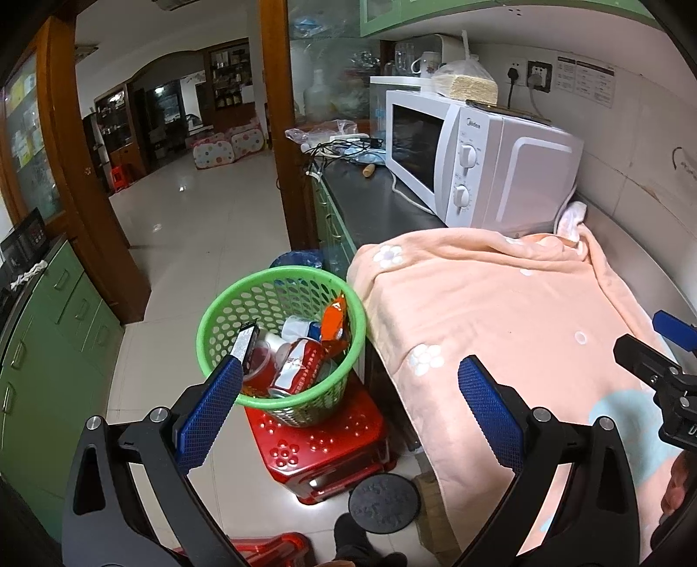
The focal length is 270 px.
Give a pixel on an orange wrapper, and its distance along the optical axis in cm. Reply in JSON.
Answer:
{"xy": [333, 316], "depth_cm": 41.6}

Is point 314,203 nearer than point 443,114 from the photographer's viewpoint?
No

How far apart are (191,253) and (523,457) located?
2159 millimetres

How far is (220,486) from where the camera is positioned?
71.4cm

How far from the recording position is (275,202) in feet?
7.51

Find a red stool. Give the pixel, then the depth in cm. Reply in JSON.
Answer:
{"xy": [323, 441], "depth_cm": 48.3}

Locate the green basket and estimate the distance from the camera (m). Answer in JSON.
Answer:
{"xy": [218, 314], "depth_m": 0.423}

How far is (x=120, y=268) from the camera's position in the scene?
1.13 meters

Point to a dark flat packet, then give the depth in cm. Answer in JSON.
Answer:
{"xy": [246, 343], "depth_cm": 41.8}

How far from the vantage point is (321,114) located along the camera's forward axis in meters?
0.97

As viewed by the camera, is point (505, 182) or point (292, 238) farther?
point (292, 238)

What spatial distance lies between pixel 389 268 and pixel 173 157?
5.67m

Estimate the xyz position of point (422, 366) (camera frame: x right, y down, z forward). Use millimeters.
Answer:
(85, 101, 304)

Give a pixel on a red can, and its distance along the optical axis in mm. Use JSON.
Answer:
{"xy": [296, 362], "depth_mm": 398}

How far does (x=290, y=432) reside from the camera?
1.615ft

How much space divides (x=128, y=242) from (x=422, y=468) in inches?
113.18

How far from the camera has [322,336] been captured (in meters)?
0.39

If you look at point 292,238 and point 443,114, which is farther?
point 292,238

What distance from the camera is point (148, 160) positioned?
3.56 metres

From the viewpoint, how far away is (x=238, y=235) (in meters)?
1.91

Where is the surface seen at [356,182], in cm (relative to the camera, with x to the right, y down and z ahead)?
(1.5, -27.0, 69.6)

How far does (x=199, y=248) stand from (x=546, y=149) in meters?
2.11
